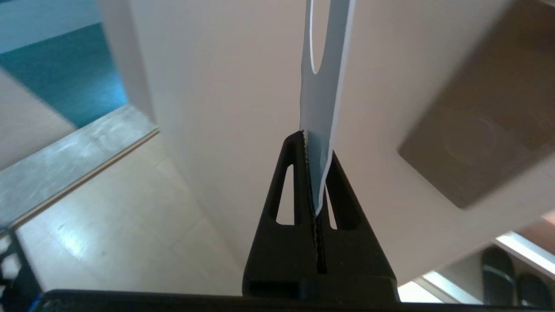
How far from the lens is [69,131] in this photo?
120.7 centimetres

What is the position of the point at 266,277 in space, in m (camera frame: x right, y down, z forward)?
(-0.003, 0.029, 0.066)

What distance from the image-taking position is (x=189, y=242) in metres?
1.016

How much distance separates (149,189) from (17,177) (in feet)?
1.524

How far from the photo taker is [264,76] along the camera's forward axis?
38.5 centimetres

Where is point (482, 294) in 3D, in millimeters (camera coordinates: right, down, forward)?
(732, 495, 994)

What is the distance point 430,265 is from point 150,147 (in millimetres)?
1195

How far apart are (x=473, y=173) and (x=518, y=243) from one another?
742mm

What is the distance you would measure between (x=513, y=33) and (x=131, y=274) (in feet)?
3.549

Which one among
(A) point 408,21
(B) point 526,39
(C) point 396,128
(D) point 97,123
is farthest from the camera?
(D) point 97,123

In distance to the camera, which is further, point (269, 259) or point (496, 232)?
point (496, 232)

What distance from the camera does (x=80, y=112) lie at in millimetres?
1281

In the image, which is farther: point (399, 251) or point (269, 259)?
point (399, 251)

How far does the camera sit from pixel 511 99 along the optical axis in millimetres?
167

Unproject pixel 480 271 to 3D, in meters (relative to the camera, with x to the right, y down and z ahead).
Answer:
(0.760, 0.430, 1.043)

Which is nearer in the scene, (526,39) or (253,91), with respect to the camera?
(526,39)

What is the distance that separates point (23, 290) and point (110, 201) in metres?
0.686

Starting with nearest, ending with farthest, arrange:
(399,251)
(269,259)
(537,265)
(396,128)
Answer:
1. (269,259)
2. (396,128)
3. (399,251)
4. (537,265)

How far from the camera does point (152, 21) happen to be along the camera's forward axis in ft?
2.236

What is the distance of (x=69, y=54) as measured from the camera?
1.521 metres

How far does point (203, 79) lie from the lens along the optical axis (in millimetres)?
569

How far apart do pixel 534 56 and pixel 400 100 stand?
89 mm

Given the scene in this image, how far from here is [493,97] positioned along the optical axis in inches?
6.90
